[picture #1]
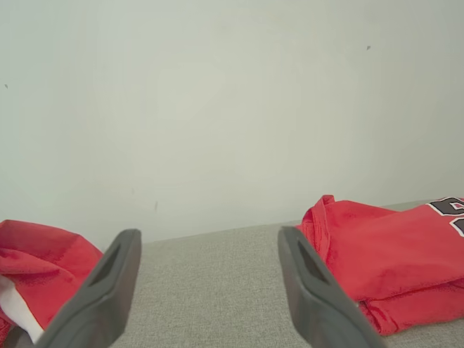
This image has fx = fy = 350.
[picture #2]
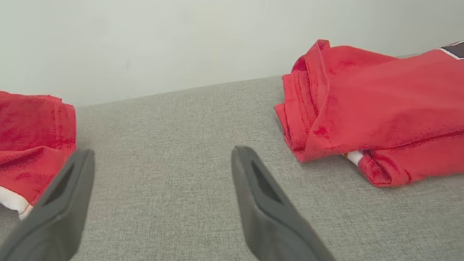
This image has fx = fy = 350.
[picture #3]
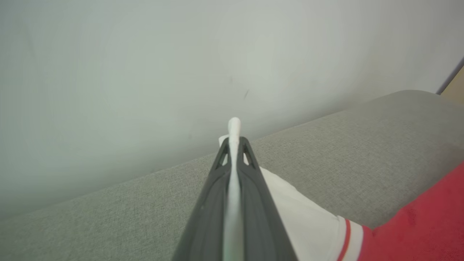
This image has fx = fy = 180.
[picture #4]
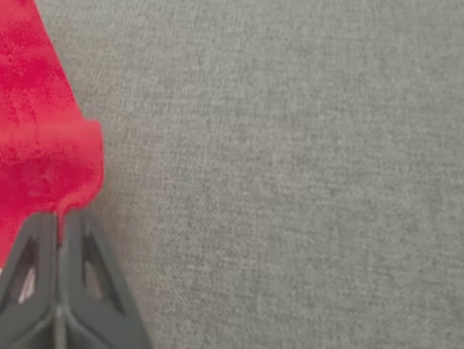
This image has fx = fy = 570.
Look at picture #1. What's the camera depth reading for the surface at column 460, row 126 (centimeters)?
59.5 cm.
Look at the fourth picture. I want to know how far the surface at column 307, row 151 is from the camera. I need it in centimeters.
16.8 cm.
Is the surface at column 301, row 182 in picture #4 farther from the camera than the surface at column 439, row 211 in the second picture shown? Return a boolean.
False
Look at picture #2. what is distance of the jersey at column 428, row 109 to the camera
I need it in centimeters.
25.1 cm.
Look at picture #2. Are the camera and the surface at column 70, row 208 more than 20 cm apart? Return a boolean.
False
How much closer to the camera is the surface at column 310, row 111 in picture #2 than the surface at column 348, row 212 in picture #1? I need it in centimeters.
8.6 cm.
